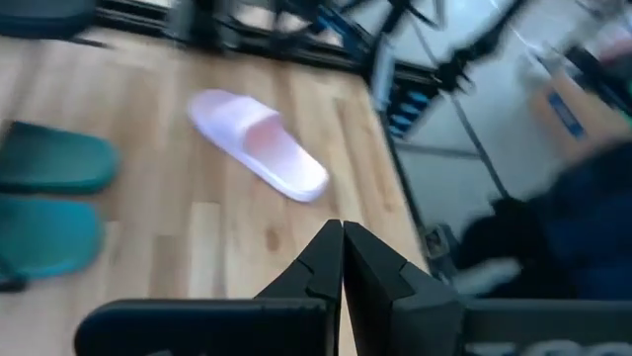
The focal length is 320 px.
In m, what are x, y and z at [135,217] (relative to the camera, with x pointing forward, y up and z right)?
(0.408, -0.047, -0.234)

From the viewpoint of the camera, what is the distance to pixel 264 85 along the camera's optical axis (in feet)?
2.051

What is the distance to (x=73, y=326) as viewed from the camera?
32.6cm

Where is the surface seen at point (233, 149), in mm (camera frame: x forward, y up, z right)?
(497, 48, -132)

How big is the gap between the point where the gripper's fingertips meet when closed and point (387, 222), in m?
0.450

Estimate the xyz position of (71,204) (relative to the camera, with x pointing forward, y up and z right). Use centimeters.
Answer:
(36.1, -2.7, -28.2)

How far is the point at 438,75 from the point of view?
0.838m

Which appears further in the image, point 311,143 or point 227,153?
point 311,143

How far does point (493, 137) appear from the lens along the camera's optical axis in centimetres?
239.4

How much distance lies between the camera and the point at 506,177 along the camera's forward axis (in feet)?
7.105

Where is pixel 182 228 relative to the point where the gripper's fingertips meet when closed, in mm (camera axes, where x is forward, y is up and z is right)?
(310, -44, -189)

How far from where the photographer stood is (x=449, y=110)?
239.4 cm

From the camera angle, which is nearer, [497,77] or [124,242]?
[124,242]

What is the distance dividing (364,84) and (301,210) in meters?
0.387

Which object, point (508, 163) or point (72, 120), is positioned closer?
point (72, 120)

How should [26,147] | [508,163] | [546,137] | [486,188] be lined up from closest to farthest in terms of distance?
[26,147] → [486,188] → [508,163] → [546,137]

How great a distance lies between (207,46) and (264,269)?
446 mm

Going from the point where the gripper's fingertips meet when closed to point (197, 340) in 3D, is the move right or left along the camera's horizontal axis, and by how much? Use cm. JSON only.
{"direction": "left", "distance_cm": 2.4}

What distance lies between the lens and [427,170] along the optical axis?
1925mm

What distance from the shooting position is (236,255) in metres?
0.425

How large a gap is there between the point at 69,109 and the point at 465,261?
642mm

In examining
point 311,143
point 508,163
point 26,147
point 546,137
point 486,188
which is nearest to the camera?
point 26,147

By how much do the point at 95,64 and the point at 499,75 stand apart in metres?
3.393

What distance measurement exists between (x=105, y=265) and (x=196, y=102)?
279 mm

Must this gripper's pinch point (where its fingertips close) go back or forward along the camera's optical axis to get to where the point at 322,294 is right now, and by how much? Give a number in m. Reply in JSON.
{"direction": "back", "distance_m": 0.049}

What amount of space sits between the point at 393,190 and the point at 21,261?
1.699ft

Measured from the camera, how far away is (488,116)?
8.349ft
